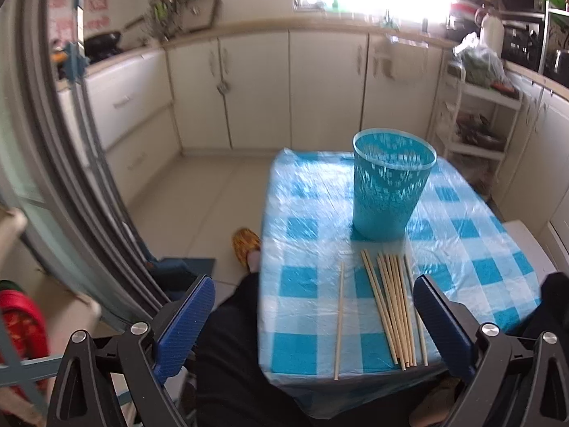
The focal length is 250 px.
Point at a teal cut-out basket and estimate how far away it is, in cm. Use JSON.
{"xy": [409, 160], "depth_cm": 41.2}
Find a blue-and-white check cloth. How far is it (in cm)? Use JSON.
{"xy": [455, 240], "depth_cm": 41.6}
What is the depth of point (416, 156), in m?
0.40
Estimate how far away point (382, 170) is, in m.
0.32
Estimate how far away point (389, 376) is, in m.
0.25
